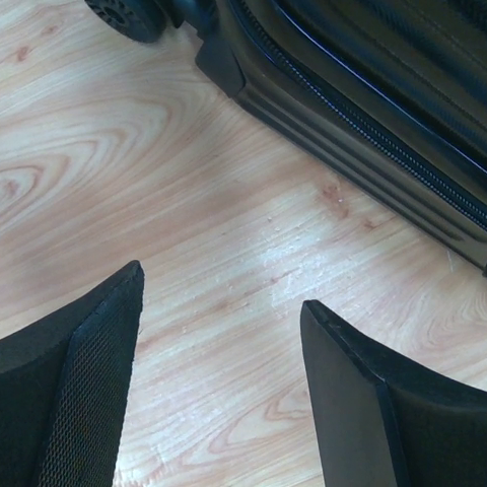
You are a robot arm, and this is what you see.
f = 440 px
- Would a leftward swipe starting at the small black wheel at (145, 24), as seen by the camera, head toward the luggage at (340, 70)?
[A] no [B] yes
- [A]
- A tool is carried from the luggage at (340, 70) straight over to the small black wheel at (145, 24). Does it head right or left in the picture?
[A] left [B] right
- [A]
